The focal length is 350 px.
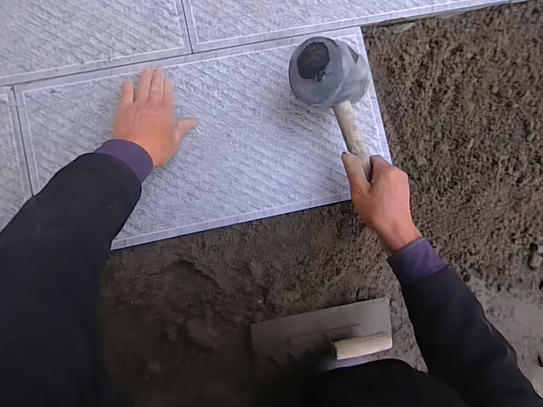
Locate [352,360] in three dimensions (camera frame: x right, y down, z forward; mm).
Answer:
(150, 293, 646)

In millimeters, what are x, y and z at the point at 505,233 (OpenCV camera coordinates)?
(465, 59, 696)

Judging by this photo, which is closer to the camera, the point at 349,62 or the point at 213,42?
the point at 349,62

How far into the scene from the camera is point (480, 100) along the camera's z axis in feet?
2.104

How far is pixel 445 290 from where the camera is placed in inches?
16.90

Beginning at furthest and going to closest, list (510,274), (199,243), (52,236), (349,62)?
1. (510,274)
2. (199,243)
3. (349,62)
4. (52,236)

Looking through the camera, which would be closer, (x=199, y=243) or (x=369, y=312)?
(x=199, y=243)

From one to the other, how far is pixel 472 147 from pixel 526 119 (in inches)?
4.85

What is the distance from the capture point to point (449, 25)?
64.6 cm

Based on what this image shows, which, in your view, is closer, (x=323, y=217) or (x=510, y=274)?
(x=323, y=217)

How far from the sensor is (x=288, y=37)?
601 mm

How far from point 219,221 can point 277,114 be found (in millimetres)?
208

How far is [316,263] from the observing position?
0.610m

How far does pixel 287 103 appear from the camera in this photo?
595mm

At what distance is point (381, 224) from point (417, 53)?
1.206ft

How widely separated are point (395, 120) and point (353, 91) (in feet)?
0.517

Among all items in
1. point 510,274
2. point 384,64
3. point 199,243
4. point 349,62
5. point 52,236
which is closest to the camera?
point 52,236

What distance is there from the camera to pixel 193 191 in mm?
571

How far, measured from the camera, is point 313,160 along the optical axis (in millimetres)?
593

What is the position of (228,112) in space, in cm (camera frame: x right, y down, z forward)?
(-7.3, -15.4, 58.5)

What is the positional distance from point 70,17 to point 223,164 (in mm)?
354

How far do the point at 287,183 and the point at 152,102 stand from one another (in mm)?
248

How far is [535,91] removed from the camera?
2.139ft
